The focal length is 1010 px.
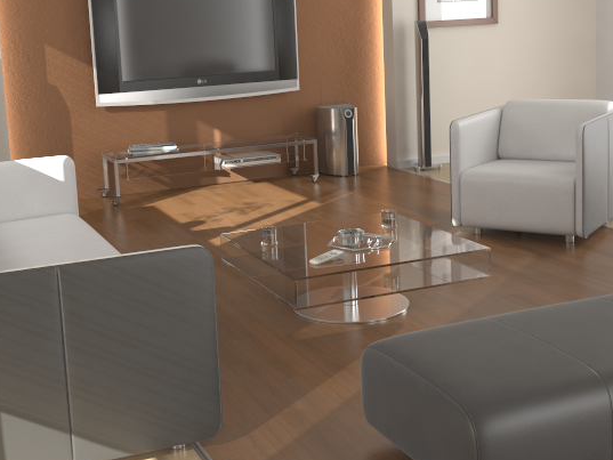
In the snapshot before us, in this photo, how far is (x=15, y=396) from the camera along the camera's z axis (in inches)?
113

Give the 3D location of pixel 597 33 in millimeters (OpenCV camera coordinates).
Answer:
(2498, -1686, 8654)

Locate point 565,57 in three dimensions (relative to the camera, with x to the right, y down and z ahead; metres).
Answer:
(2.21, -1.47, 8.59)

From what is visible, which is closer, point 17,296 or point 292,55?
point 17,296

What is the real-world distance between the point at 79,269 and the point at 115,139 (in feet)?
15.4

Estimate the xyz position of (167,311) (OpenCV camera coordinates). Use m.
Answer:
(-0.41, 0.24, 3.01)

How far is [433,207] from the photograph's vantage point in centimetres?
661

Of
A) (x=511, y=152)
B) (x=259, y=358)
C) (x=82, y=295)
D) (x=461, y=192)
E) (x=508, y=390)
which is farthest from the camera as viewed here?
(x=511, y=152)

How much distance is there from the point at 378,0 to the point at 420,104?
3.07ft

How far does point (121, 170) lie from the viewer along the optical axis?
7499 millimetres

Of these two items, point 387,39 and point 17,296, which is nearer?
point 17,296

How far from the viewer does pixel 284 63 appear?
7.75 meters

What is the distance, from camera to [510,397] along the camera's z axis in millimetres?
2674

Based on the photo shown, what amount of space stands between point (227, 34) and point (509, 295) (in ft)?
12.1

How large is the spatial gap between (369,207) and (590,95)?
3.09 metres

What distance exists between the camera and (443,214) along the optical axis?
21.0 feet

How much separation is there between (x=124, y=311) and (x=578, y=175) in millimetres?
3125

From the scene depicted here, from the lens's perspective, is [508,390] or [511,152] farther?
[511,152]

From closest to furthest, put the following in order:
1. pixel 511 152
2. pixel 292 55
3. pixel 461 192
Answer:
pixel 461 192
pixel 511 152
pixel 292 55

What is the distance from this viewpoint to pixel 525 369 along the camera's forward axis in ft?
9.21

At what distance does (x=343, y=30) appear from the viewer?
26.2ft

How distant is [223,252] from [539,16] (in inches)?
186

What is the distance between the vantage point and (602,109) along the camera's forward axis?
19.2ft
